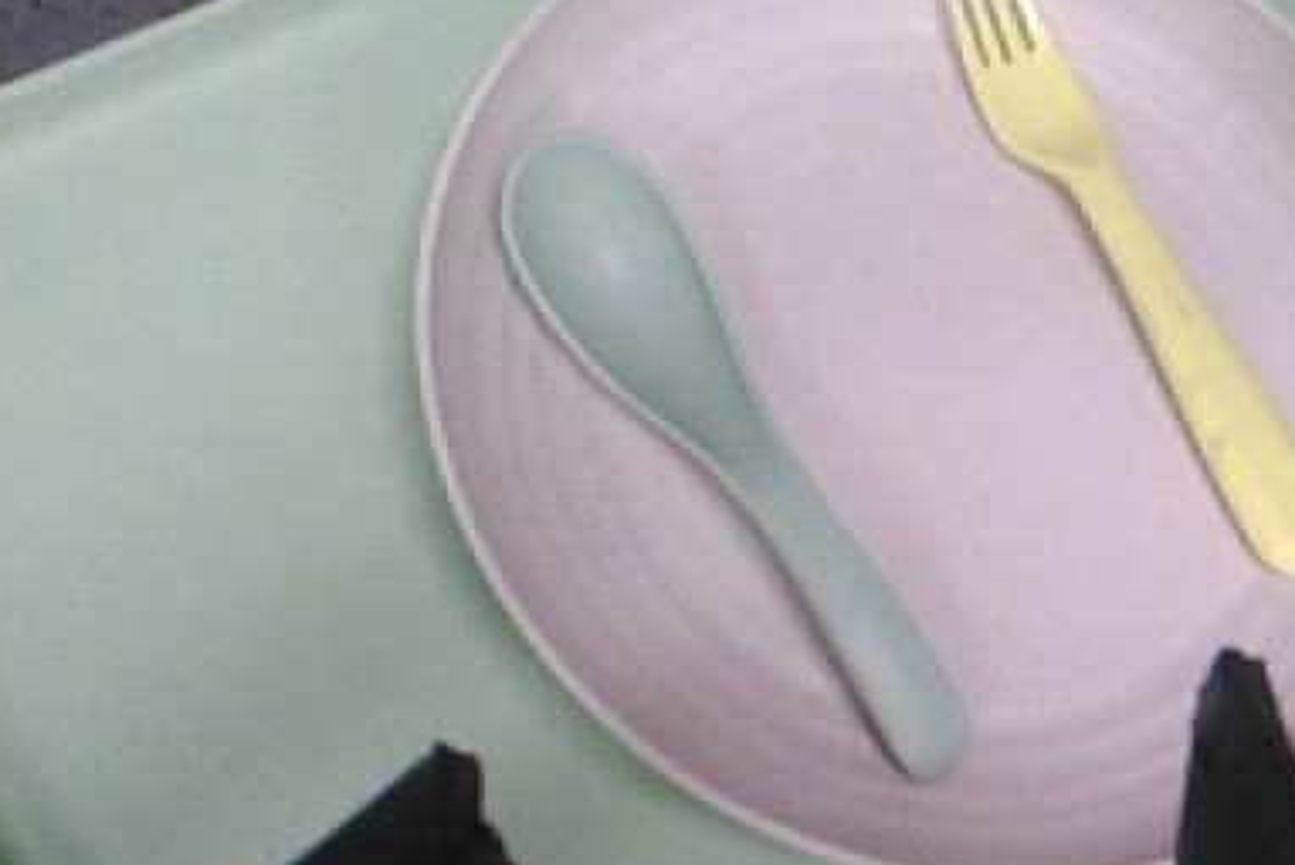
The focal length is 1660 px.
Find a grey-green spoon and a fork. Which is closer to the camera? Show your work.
Grey-green spoon: at (598, 245), depth ≈ 33.4 cm
Fork: at (1035, 106), depth ≈ 38.6 cm
Depths: 33.4 < 38.6
Closer to the camera: grey-green spoon
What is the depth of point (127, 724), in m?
0.300
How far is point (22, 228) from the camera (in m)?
0.323
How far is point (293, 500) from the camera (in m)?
0.320
